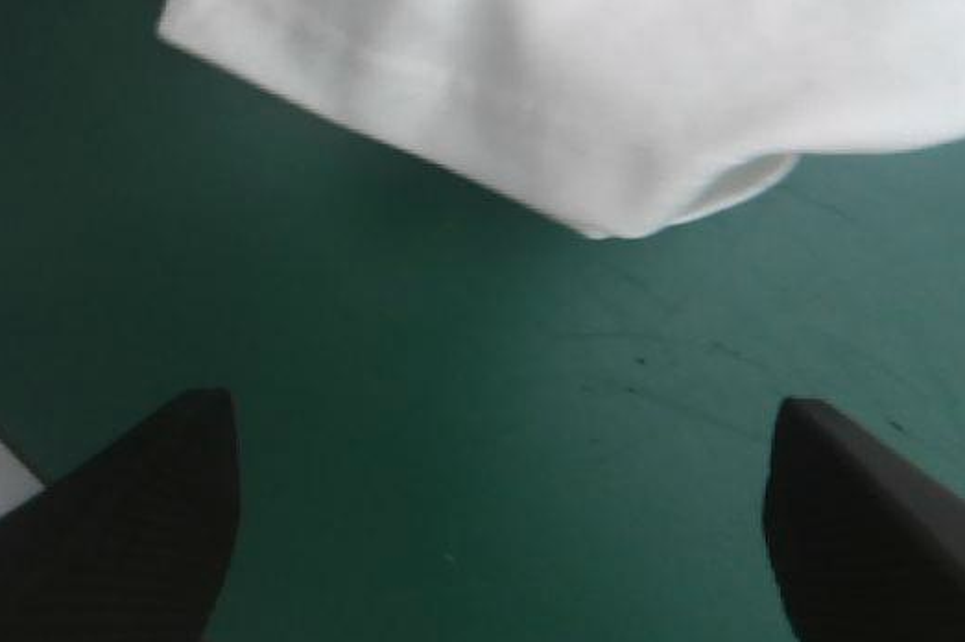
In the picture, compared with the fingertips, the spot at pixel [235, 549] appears lower.
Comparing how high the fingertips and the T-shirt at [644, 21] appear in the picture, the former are lower.
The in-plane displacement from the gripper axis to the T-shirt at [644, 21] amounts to 3.2 centimeters to the right and 4.2 centimeters up.
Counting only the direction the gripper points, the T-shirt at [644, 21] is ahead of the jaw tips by 10.5 centimeters.
